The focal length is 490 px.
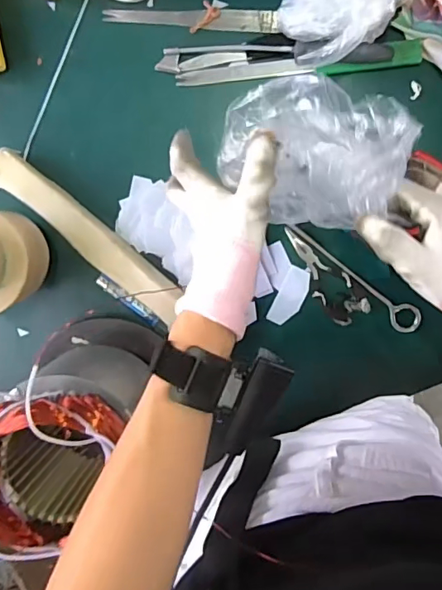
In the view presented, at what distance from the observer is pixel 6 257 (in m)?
0.513

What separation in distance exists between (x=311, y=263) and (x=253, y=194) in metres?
0.240

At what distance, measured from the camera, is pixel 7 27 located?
0.550m

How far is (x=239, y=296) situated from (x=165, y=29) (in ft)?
1.207

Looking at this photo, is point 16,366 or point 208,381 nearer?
point 208,381

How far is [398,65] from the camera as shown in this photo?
1.632ft

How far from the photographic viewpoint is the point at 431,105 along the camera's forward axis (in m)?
0.514

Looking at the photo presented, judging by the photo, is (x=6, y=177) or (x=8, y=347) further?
(x=8, y=347)

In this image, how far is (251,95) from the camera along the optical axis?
0.325 meters

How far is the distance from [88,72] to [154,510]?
467 mm

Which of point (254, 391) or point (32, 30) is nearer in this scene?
point (254, 391)

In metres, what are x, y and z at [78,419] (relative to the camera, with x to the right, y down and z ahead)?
(-0.118, 0.102, 0.440)

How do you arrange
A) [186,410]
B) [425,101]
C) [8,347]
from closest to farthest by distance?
[186,410] < [425,101] < [8,347]

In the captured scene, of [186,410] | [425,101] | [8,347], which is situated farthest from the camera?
[8,347]

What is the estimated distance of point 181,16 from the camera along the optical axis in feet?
1.745

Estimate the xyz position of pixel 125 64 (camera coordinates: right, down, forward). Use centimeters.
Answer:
(-10.9, -26.1, 54.4)

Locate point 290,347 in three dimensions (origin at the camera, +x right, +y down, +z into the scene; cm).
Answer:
(8.2, 5.9, 57.5)

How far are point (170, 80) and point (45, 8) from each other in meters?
0.165

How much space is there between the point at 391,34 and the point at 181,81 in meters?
0.240

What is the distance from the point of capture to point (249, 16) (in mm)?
520

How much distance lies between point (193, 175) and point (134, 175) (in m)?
0.210

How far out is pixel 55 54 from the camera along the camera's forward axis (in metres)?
0.560

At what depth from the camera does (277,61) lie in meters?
0.513
